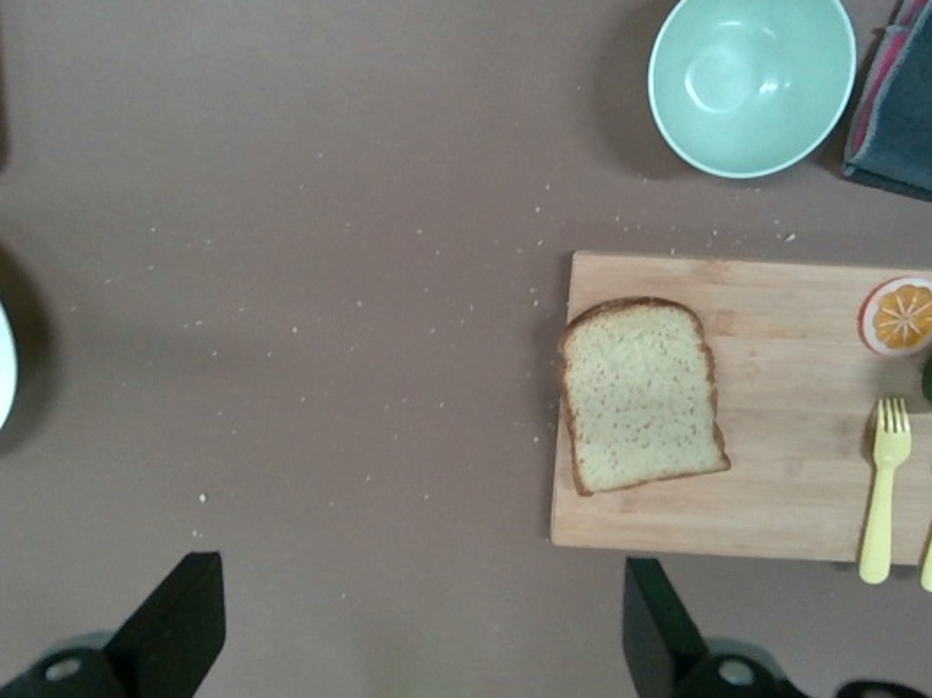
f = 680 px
Operator: Would turning the camera left swing it away from or toward the cutting board at (800, 383)?
Robot: Away from.
Operator: To slide the cutting board at (800, 383) toward the centre of the photo, which side of it should I push, left or right?
Robot: Right.
